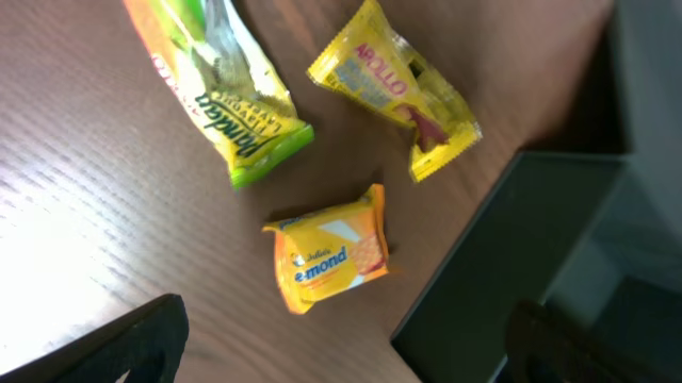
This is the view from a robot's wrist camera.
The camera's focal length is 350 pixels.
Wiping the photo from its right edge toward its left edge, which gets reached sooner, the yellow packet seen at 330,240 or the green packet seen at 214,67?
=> the yellow packet
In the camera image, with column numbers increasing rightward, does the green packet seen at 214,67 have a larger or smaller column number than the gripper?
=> smaller
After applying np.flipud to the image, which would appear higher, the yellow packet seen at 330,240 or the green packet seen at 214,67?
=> the yellow packet
